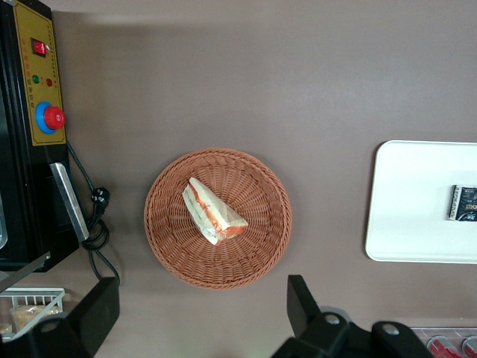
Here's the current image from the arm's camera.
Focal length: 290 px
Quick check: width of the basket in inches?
~11.5 in
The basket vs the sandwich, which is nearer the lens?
the sandwich
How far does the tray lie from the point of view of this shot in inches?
~24.5 in
